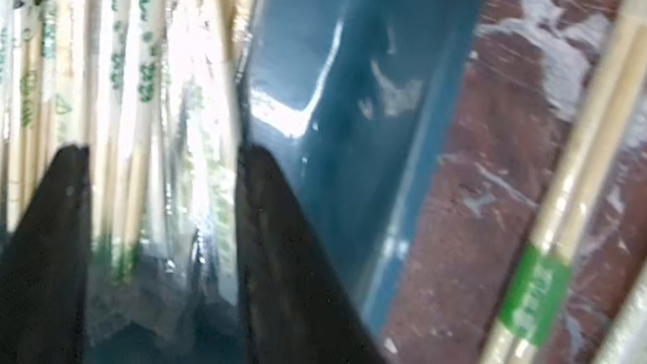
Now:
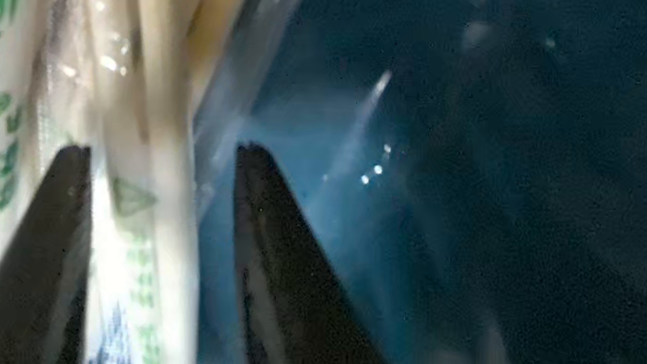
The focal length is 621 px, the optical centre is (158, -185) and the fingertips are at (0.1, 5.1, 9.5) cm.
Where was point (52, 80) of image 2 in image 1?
[171, 30]
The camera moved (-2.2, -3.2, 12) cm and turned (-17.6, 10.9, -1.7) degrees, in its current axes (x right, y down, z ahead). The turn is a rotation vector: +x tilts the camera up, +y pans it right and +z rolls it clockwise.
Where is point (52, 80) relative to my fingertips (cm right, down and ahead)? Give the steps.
In image 1: (171, 30)
Lens distortion: small
Corrected for the turn = (171, 30) rotated by (17.6, -10.9, 1.7) degrees = (50, -169)
Shift in y = -169 - 80 = -249 px
Pixels from centre = -169 - (-185) = 16 px
Depth = (focal length · move down - pixels from centre · move ahead) / shift = (621 · (-3.2) - 16 · 12) / (-249) = (-1987.2 - 192) / (-249) = -2179.2 / (-249) = 8.8 cm
Right of the camera ≈ -1.5 cm
Down from the camera ≈ 3.5 cm
From the fingertips = (right, down, depth) - fingertips = (-1.5, 3.5, 8.8) - (0.1, 5.1, 9.5) = (-1.6, -1.6, -0.7) cm
If I closed now, would that point be between the fingertips? maybe
